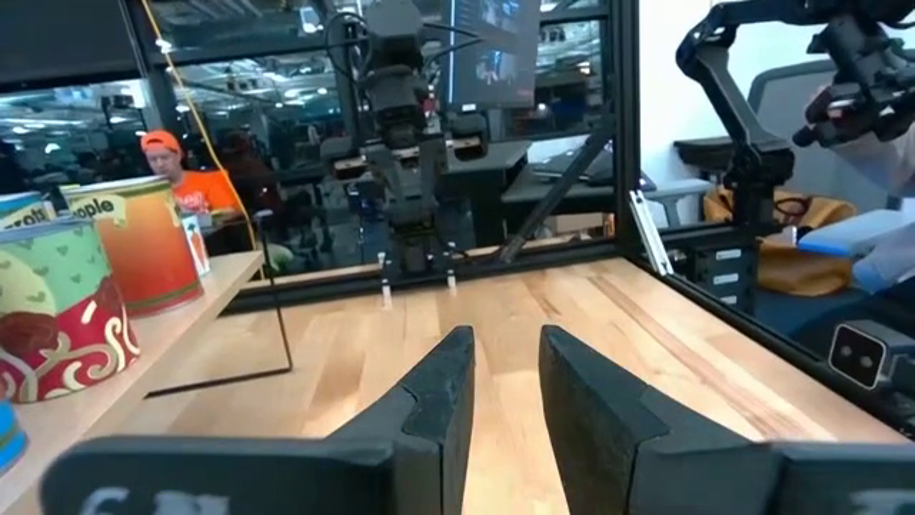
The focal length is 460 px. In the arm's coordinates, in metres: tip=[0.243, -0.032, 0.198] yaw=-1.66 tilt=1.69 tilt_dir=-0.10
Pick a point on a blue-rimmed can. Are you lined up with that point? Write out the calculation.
Blue-rimmed can: pixel (23, 209)
Spot straight below the gripper: below the picture
Gap right in the picture ≈ -0.325 m
Gap up in the picture ≈ 0.227 m
Picture right, in the arm's axes = (cos(yaw), sin(yaw)) = (cos(-1.66), sin(-1.66)) = (-0.089, -0.996)
Picture up, in the arm's axes = (-sin(yaw), cos(yaw)) = (0.996, -0.089)
Move = gap right * picture right + gap up * picture up = -0.325 * (-0.089, -0.996) + 0.227 * (0.996, -0.089) = (0.255, 0.303) m
Goal = tip + move = (0.243, -0.032) + (0.255, 0.303) = (0.498, 0.271) m
Length of the move = sqrt(0.255^2 + 0.303^2) = 0.396 m
Lined up (within 0.02 m)? 0.396 >= 0.02, so no
